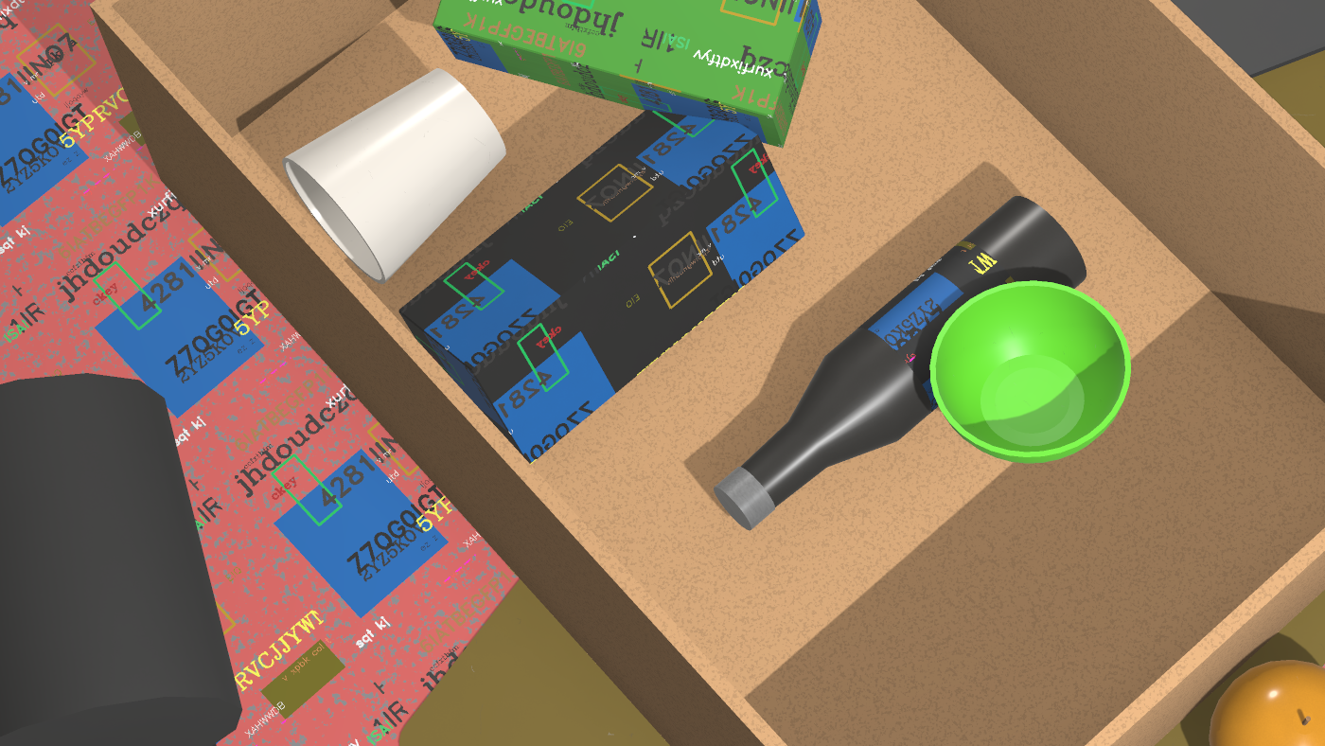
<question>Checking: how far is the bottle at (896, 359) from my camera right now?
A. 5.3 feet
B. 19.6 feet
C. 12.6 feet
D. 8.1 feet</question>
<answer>A.</answer>
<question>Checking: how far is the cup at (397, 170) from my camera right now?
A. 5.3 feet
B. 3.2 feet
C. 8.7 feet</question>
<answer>A.</answer>
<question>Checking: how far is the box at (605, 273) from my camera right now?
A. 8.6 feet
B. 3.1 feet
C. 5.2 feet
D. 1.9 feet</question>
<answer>C.</answer>
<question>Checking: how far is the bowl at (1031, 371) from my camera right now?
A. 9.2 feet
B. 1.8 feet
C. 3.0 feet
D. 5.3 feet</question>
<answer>D.</answer>
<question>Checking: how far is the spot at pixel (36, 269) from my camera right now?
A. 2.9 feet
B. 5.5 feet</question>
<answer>B.</answer>
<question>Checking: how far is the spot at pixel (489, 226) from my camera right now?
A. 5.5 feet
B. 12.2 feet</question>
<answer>A.</answer>
